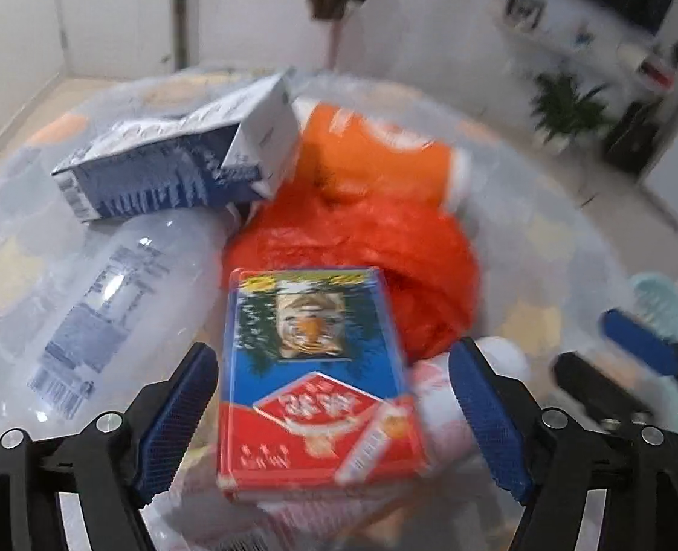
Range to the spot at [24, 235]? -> 6.6in
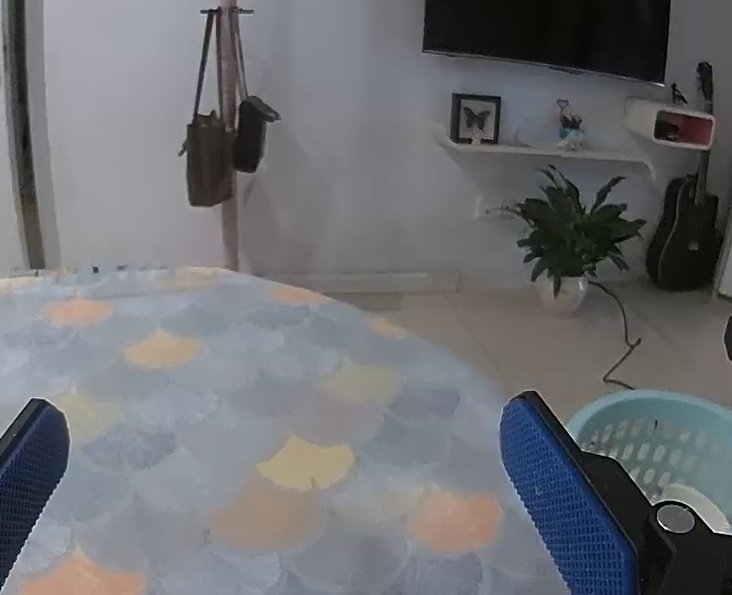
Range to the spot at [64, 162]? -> 65.6in
